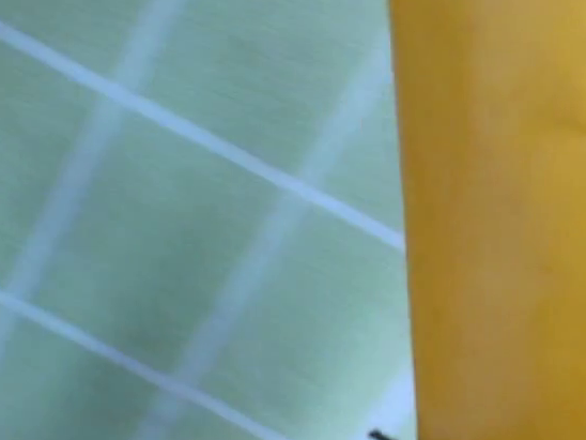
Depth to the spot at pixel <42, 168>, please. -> 18.0cm
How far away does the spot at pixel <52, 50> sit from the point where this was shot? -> 17.5cm
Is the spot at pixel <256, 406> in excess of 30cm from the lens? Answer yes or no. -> no
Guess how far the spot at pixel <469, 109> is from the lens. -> 8.4cm
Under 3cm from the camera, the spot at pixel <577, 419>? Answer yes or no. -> no
